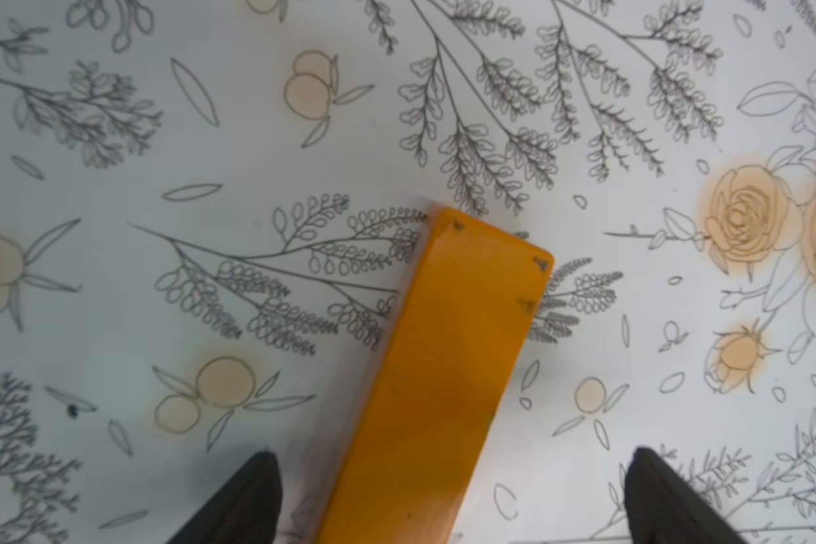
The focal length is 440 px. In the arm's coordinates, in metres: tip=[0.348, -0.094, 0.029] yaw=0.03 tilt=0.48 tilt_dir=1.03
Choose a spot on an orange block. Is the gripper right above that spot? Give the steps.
Orange block: at (445, 376)
Spot straight below the gripper: (446, 470)
Gap right in the image ≈ 0.000 m
Gap up in the image ≈ 0.020 m
Image right, in the arm's axes = (cos(yaw), sin(yaw)) = (cos(0.03), sin(0.03)) = (1.000, 0.030)
Image up, in the arm's axes = (-sin(yaw), cos(yaw)) = (-0.030, 1.000)
Move = gap right × image right + gap up × image up = 0.000 × (1.000, 0.030) + 0.020 × (-0.030, 1.000) = (-0.001, 0.020) m
Target = tip + move = (0.348, -0.094) + (-0.001, 0.020) = (0.347, -0.074) m
Length of the move = √((-0.001)² + 0.020²) = 0.02002 m
Lined up (within 0.02 m)? 0.02002 ≥ 0.02, so no
